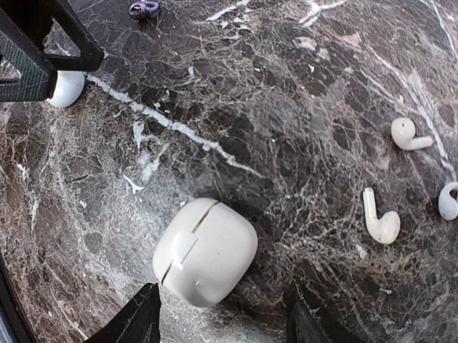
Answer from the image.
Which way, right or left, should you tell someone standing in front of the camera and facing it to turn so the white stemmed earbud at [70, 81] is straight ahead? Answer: Right
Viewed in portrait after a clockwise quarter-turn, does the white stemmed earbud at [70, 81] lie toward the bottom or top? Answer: Top
